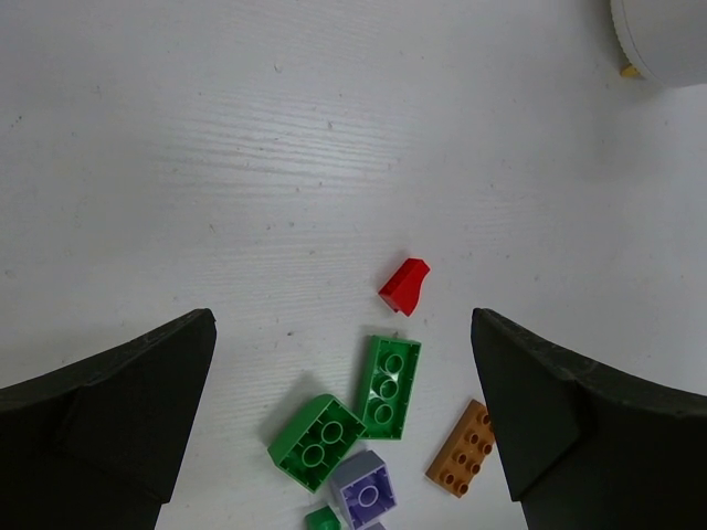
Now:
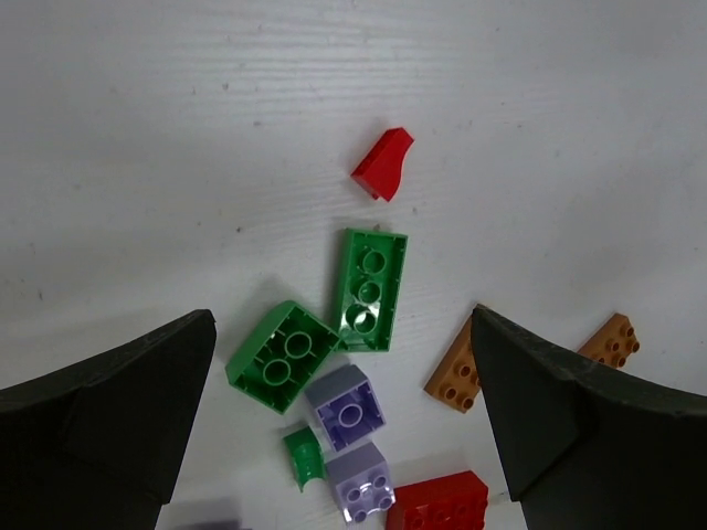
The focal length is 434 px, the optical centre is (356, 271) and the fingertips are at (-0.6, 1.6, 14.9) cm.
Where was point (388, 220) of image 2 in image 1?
[404, 328]
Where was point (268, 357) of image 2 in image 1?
[307, 442]
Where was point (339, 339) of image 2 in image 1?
[365, 428]
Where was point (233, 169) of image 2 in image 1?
[289, 286]
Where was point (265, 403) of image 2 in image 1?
[301, 482]
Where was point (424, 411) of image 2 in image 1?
[426, 495]
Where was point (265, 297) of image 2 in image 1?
[304, 389]
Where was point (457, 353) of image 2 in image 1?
[456, 442]
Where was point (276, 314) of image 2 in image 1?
[316, 405]
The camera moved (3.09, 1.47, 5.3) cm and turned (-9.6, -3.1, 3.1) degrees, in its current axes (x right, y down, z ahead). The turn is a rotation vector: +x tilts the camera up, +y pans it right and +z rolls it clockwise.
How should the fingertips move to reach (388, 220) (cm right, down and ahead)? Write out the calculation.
Same point in image 1: (404, 328)
Lens distortion: small
Corrected for the turn = (404, 328) rotated by (9.6, 3.1, -3.1) degrees = (429, 252)
Disparity in x = 429 - 388 = 41 px
Pixels from centre = 429 - 356 = 73 px
Depth = (focal length · move right - pixels from centre · move ahead) / disparity = (434 · 3.09 - 73 · 5.3) / 41 = (1341.06 - 386.9) / 41 = 954.16 / 41 = 23.3 cm
Right of the camera = (x - centre x) · depth / focal length = (388 - 356) · 23.3 / 434 = 1.7 cm
Down from the camera = (y - centre y) · depth / focal length = (220 - 271) · 23.3 / 434 = -2.7 cm
From the fingertips = (right, down, depth) - fingertips = (1.7, -2.7, 23.3) - (-0.6, 1.6, 14.9) = (2.3, -4.3, 8.4) cm
If I closed now, would that point be between the fingertips? no
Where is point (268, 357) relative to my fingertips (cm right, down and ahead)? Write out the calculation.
Same point in image 1: (307, 442)
Lens distortion: small
Corrected for the turn = (307, 442) rotated by (9.6, 3.1, -3.1) degrees = (339, 364)
Disparity in x = 339 - 268 = 71 px
Pixels from centre = 339 - 356 = -17 px
Depth = (focal length · move right - pixels from centre · move ahead) / disparity = (434 · 3.09 - (-17) · 5.3) / 71 = (1341.06 - (-90.1)) / 71 = 1431.16 / 71 = 20.2 cm
Right of the camera = (x - centre x) · depth / focal length = (268 - 356) · 20.2 / 434 = -4.1 cm
Down from the camera = (y - centre y) · depth / focal length = (357 - 271) · 20.2 / 434 = 4.0 cm
From the fingertips = (right, down, depth) - fingertips = (-4.1, 4.0, 20.2) - (-0.6, 1.6, 14.9) = (-3.5, 2.4, 5.3) cm
If I closed now, would that point be between the fingertips? no
